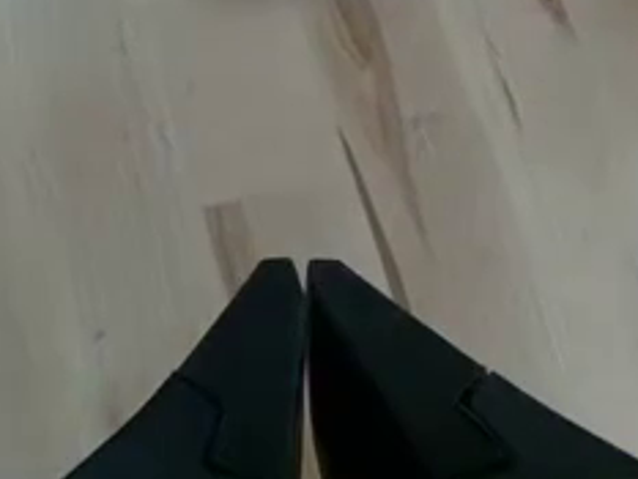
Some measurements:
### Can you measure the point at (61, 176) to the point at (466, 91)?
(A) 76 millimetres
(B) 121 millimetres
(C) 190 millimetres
B

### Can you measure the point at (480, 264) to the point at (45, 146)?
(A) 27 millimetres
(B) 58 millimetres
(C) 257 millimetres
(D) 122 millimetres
D

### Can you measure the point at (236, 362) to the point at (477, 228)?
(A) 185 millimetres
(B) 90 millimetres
A

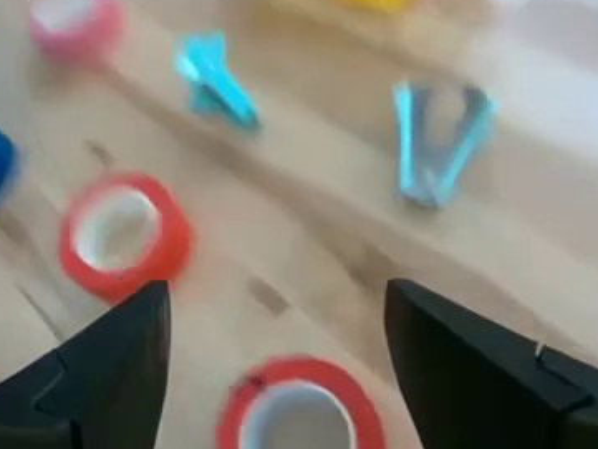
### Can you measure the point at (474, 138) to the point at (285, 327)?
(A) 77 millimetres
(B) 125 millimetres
B

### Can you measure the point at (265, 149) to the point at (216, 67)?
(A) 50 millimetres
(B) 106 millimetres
A

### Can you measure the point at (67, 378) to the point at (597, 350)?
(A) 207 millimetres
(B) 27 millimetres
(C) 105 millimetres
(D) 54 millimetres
A

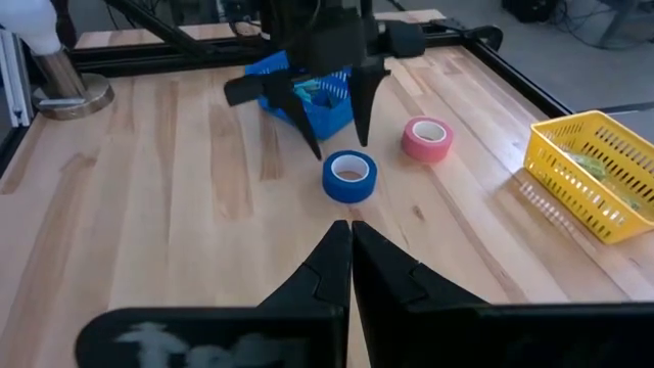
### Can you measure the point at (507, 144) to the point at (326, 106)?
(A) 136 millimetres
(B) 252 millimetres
B

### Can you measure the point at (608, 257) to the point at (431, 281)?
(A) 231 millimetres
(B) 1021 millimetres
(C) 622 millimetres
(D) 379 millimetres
D

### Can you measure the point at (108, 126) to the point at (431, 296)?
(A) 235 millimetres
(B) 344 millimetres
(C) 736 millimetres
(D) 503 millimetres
D

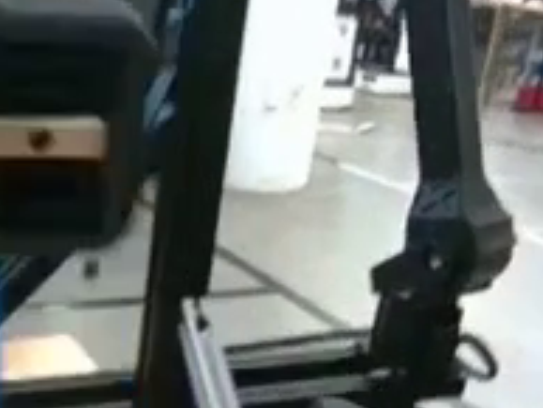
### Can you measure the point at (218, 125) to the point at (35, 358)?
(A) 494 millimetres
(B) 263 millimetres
B

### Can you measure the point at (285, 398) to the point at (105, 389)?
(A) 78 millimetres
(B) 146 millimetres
B

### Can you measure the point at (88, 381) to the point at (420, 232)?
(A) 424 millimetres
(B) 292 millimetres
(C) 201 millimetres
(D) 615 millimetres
B

